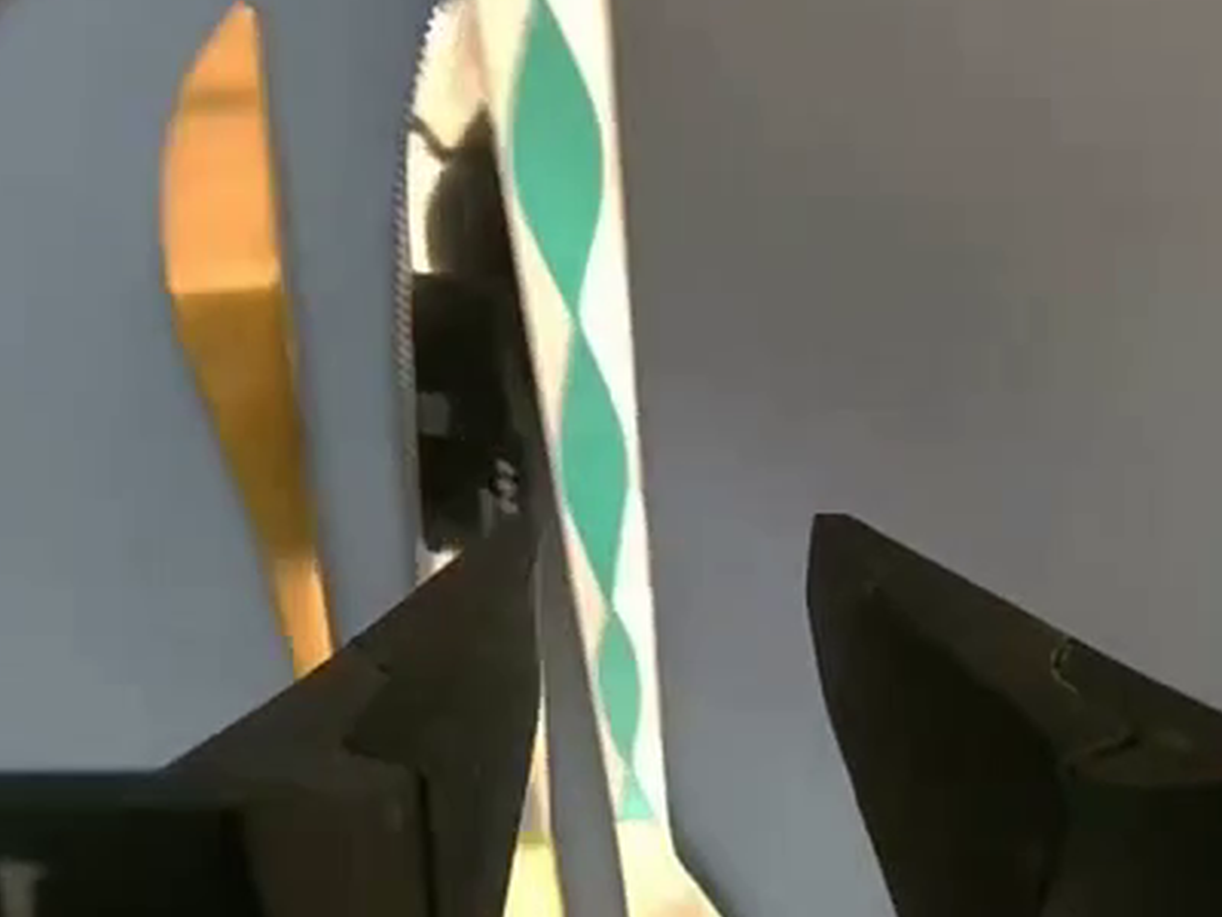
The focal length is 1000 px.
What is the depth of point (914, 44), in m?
0.121
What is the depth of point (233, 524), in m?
0.137
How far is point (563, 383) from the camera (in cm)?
12.3
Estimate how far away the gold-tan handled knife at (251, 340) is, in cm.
12.7
